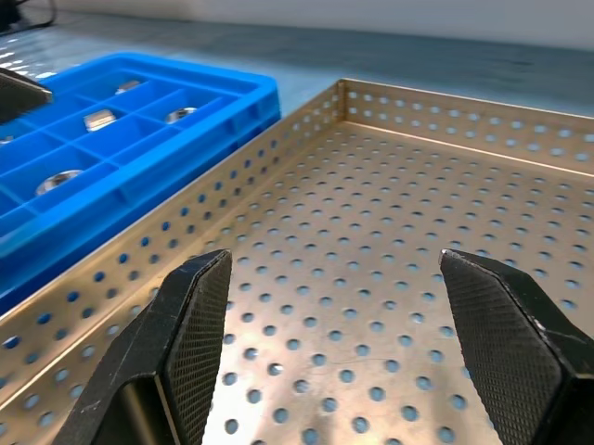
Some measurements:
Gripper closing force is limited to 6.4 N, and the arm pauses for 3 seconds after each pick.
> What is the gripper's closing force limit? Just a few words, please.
6.4 N
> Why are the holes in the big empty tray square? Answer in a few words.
They're round, not square.
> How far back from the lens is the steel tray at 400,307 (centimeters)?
19.2 centimetres
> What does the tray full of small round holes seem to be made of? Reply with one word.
Metal
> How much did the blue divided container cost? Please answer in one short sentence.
I can't tell its price from the photo.
